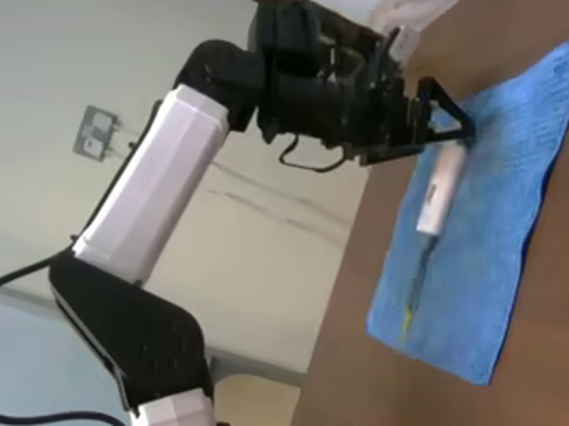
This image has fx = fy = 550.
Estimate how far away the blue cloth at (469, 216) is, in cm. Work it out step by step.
True span: about 30.3 cm
Edge pixels: (426, 361), (510, 80)
Apparent span = sqrt((510 - 426)^2 + (361 - 80)^2) = 293 px
Distance = focal length * true span / apparent span = 550 * 30.3 / 293 = 56.9 cm
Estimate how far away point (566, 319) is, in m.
0.395
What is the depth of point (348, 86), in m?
0.546
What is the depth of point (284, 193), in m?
1.764
